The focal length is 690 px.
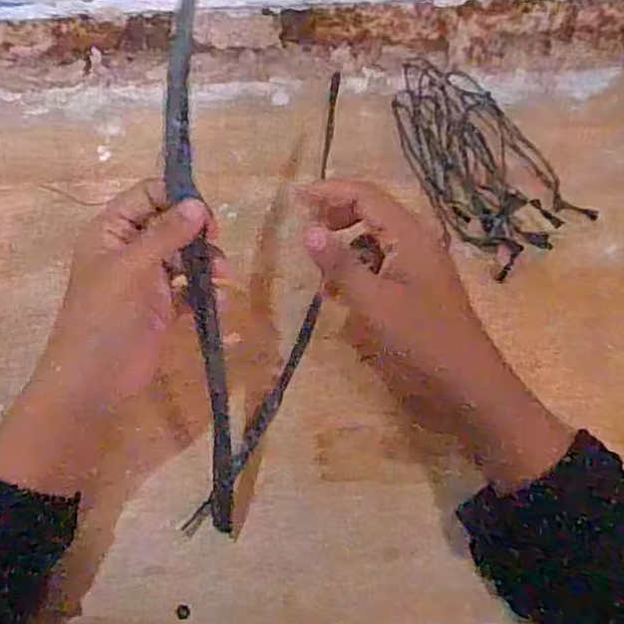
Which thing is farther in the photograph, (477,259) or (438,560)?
(477,259)

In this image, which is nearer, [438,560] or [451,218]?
[438,560]

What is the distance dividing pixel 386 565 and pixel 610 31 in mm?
424

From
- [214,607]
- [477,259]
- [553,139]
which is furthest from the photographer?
[553,139]

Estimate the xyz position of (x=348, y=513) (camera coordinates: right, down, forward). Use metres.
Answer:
(0.021, 0.117, 0.400)

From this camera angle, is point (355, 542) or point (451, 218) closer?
point (355, 542)

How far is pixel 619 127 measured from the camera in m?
0.522

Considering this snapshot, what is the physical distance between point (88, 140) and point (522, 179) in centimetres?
30.4

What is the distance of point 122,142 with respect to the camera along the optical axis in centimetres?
48.0

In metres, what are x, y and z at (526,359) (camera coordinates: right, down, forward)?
(0.133, 0.030, 0.439)

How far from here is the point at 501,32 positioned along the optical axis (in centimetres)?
51.7

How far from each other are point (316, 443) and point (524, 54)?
33.3 centimetres

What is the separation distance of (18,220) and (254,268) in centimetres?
16.1

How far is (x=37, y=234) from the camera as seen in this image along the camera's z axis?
446mm

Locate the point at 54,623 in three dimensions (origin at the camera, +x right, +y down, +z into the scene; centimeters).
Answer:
(-13.7, 16.6, 35.9)

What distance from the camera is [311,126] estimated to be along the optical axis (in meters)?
0.494

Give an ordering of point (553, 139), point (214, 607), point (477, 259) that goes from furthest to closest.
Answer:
1. point (553, 139)
2. point (477, 259)
3. point (214, 607)

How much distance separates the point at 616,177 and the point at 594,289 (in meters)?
0.098

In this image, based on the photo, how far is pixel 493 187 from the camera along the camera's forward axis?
48.0cm

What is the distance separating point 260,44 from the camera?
1.643 feet

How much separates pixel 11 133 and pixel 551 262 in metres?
0.381

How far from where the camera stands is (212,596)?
380 mm

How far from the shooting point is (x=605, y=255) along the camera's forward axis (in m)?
0.473
